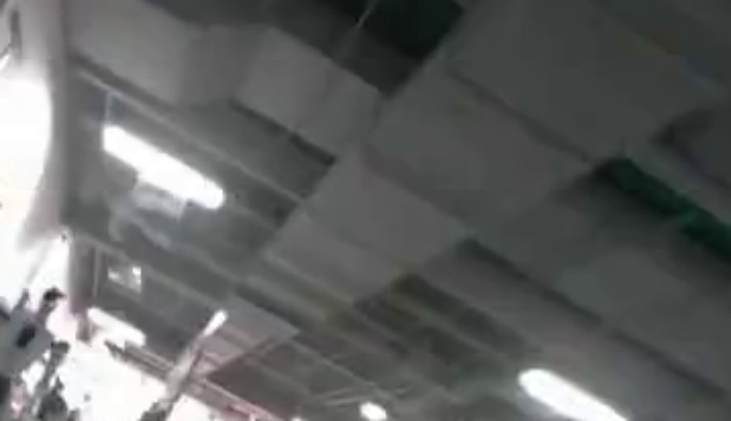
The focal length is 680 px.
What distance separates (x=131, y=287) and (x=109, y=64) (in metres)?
4.570

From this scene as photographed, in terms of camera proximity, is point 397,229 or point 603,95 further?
point 397,229

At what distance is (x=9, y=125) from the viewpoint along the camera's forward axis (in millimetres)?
5103

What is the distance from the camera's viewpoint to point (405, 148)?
413.8cm

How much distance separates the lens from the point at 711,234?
4373mm

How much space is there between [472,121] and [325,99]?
1.534 m

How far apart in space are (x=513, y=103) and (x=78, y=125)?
16.382 ft

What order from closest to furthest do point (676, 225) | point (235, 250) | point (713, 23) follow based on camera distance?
point (713, 23)
point (676, 225)
point (235, 250)

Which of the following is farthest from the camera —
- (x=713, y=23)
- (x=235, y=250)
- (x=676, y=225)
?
(x=235, y=250)

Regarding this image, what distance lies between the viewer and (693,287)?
4.486m

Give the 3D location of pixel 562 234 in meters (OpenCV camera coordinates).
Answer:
(1.289, 0.167, 4.634)

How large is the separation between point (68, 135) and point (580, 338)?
540.0cm

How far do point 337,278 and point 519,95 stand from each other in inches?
127.69

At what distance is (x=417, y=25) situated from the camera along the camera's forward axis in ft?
14.325

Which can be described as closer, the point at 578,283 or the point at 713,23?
the point at 713,23

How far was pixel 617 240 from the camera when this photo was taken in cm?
443.9

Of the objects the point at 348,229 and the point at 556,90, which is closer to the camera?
the point at 556,90

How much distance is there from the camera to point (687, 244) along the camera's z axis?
451.2cm

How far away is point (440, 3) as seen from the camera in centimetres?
416.3

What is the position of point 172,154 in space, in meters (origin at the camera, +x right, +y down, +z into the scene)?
(-1.889, -0.544, 6.530)

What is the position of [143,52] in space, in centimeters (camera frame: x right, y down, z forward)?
(-166.3, -117.7, 504.6)

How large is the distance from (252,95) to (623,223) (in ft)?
9.254

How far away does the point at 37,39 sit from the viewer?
4852 mm
